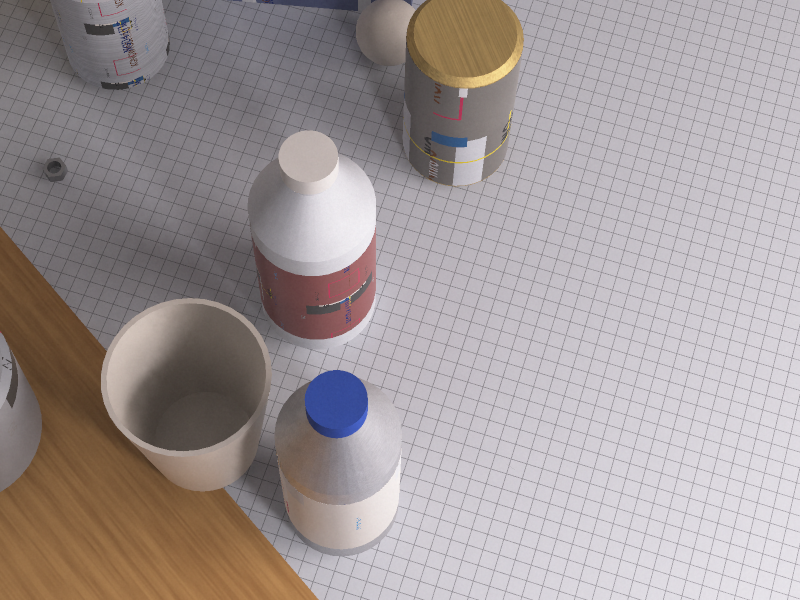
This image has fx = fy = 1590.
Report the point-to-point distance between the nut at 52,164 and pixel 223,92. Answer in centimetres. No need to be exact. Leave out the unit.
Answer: 12
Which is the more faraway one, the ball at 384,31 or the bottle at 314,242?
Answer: ball
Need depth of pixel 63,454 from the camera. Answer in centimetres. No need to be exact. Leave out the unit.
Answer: 91
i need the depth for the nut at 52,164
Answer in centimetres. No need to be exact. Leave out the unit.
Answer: 99
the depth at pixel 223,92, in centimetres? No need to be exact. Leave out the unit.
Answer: 101
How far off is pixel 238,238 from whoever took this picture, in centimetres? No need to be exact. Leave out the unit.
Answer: 97
